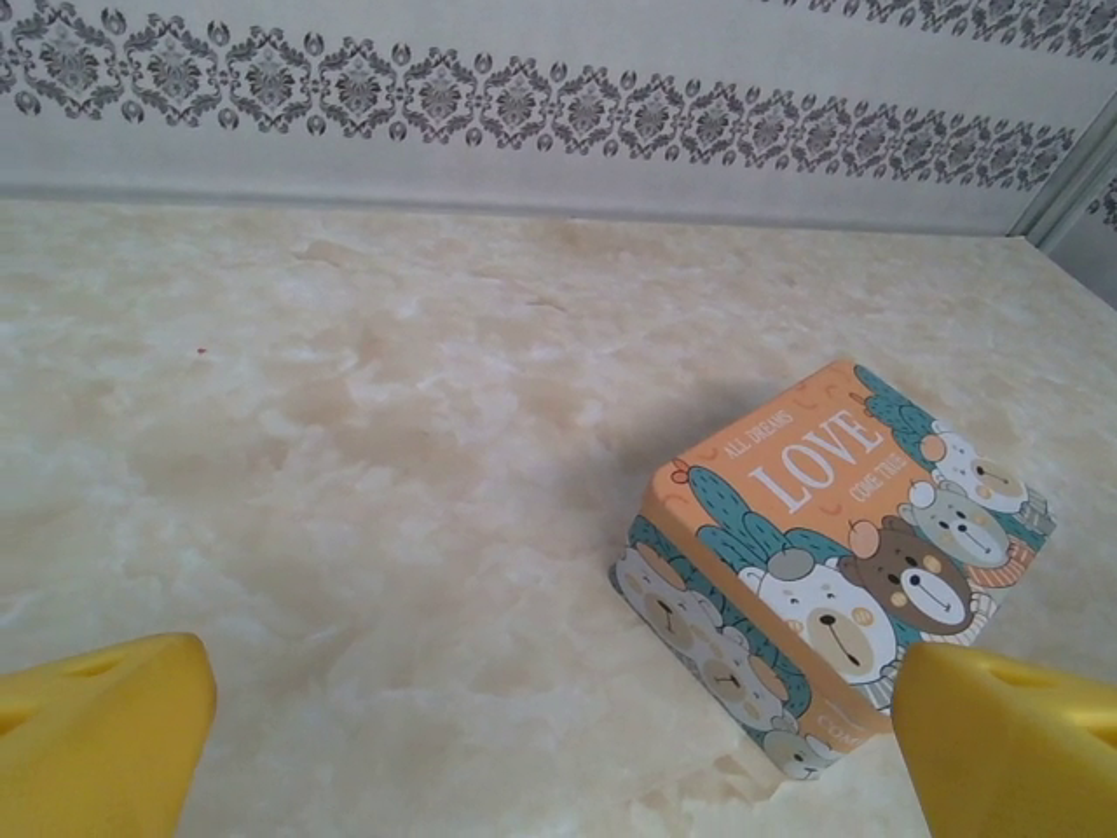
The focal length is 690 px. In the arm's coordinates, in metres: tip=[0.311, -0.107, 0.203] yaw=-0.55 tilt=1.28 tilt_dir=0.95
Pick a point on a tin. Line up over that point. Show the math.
Tin: at (838, 543)
Where the gripper would land: below the image
Gap right in the image ≈ 0.147 m
Gap up in the image ≈ 0.128 m
Image right, in the arm's axes = (cos(yaw), sin(yaw)) = (cos(-0.55), sin(-0.55)) = (0.853, -0.523)
Image up, in the arm's axes = (-sin(yaw), cos(yaw)) = (0.523, 0.853)
Move = gap right × image right + gap up × image up = 0.147 × (0.853, -0.523) + 0.128 × (0.523, 0.853) = (0.192, 0.032) m
Target = tip + move = (0.311, -0.107) + (0.192, 0.032) = (0.503, -0.075) m
Distance to move = √(0.192² + 0.032²) = 0.195 m
Lined up to begin with (within 0.02 m)? 0.195 ≥ 0.02, so no
